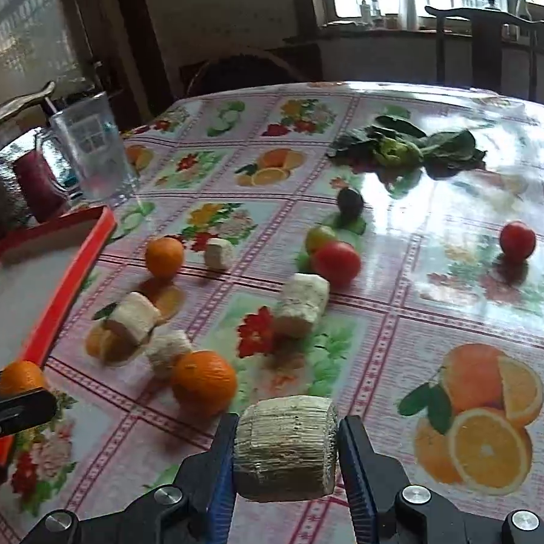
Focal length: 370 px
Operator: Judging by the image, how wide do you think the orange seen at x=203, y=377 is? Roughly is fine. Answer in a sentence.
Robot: The real width of the orange seen at x=203, y=377 is roughly 0.04 meters.
